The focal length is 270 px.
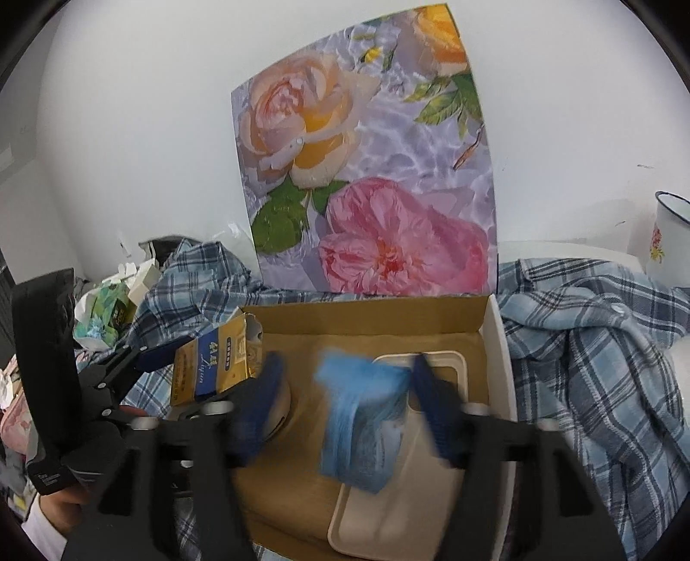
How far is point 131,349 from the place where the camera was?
167mm

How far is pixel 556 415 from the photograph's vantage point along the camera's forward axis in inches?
4.48

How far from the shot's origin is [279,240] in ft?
1.053

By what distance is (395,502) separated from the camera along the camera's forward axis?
116 mm

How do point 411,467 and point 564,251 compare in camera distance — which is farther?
point 564,251

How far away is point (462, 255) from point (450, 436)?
18.4cm

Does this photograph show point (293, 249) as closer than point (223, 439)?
No

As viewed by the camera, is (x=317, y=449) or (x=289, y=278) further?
(x=289, y=278)

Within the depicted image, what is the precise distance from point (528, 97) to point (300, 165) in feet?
0.906

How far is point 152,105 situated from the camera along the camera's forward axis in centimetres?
33.7

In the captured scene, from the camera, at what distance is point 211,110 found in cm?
31.9

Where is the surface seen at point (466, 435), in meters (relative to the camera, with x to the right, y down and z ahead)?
(0.038, 0.045, 0.067)

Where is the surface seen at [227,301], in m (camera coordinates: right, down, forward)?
(-0.145, 0.016, 0.309)

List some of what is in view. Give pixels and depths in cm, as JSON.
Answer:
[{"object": "cream phone case", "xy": [388, 509], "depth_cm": 11.3}, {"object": "box", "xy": [367, 315], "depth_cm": 21.7}]

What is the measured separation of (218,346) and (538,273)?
0.275 m

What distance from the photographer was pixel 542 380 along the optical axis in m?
0.139

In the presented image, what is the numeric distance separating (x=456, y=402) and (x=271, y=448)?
152 millimetres

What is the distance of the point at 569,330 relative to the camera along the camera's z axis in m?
0.134
